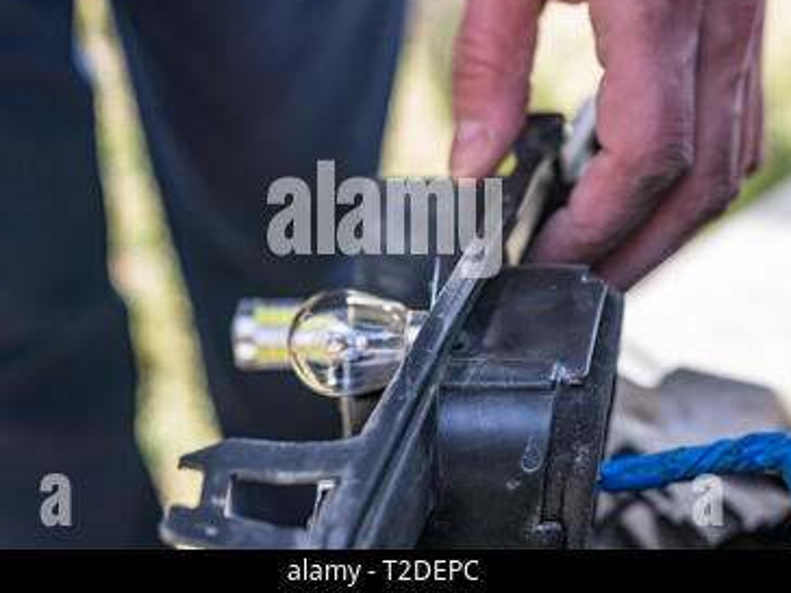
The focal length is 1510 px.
What's the camera depth reading for the halogen bulb seen at (350, 342)?
a. 0.09 m b. 0.14 m c. 0.37 m d. 0.23 m
c.
Is the breadth of the halogen bulb seen at (350, 342) smaller than 0.015 m?
a. Yes b. No
b.
